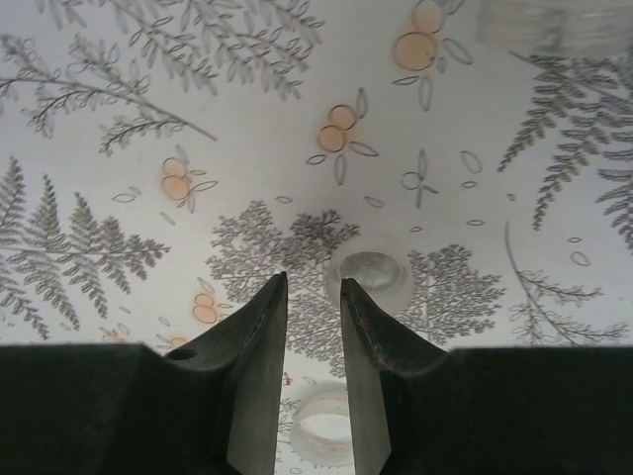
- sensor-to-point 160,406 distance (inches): 1.6
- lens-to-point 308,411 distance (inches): 7.7
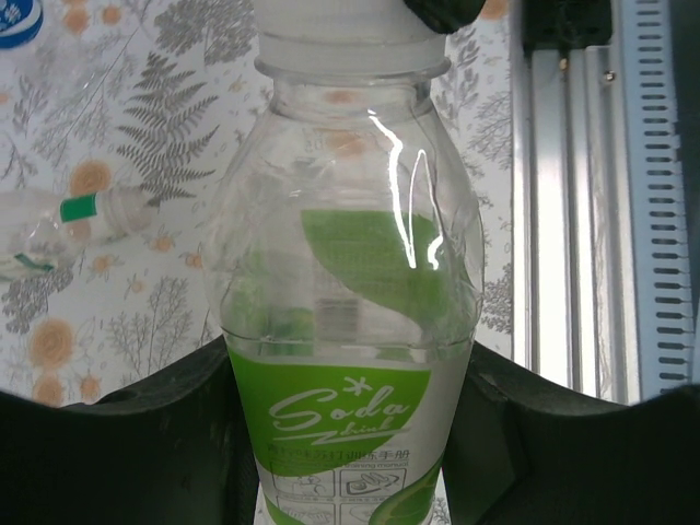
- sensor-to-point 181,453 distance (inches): 2.8
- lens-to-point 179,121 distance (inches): 15.4
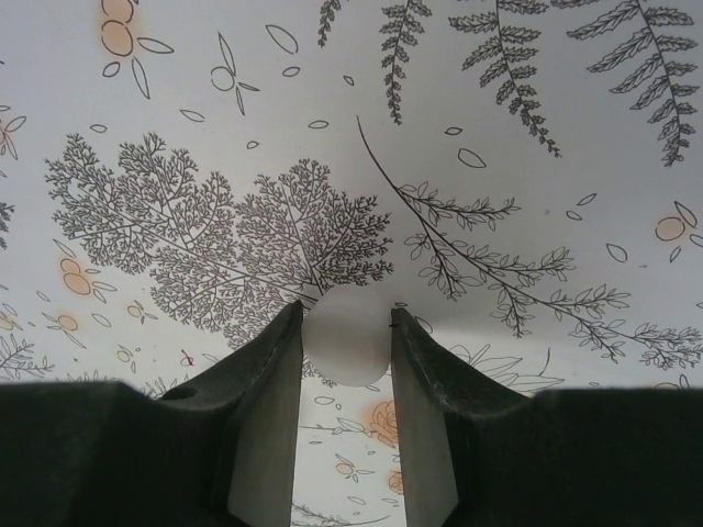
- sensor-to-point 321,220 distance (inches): 5.4
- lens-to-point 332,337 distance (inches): 5.5
